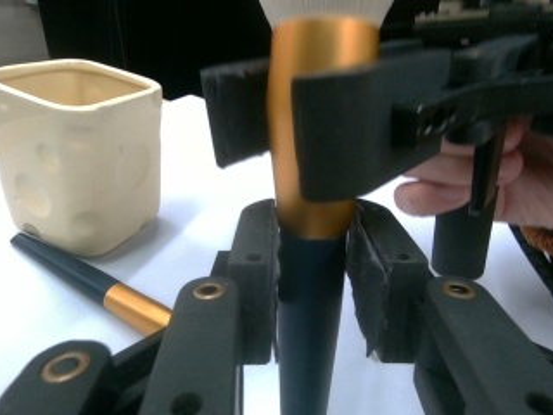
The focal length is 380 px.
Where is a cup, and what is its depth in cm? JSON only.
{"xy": [71, 109], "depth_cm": 19.2}
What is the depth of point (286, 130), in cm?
9.0
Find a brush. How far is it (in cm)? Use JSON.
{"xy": [324, 30], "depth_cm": 6.7}
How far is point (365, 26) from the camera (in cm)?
7.0
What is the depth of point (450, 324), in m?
0.050
